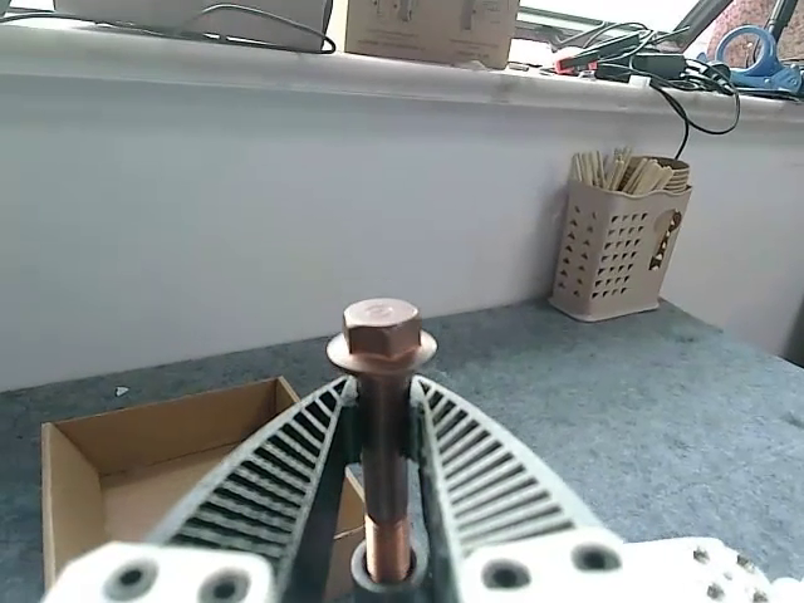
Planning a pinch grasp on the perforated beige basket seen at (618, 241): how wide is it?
The true width of the perforated beige basket seen at (618, 241) is 139 millimeters.
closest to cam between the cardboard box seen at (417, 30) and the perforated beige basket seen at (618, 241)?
Looking at the cardboard box seen at (417, 30) and the perforated beige basket seen at (618, 241), what sits nearer the lens is the cardboard box.
